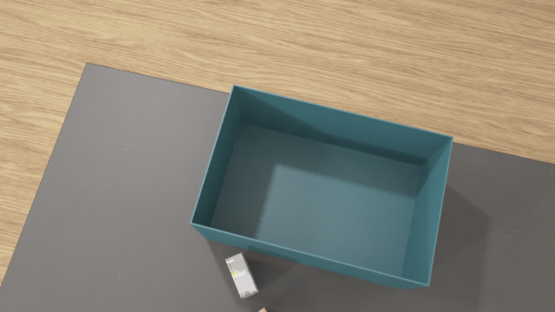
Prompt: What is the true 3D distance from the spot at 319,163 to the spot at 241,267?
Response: 0.170 m.

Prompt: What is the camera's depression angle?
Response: 73 degrees.

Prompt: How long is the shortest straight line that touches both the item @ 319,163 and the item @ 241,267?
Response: 0.010 m.

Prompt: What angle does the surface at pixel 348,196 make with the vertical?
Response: 90 degrees.

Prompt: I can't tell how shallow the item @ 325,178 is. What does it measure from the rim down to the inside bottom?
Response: 0.111 m.

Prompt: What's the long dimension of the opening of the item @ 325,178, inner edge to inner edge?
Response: 0.233 m.

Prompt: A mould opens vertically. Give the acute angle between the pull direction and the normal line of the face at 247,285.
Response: 0 degrees.

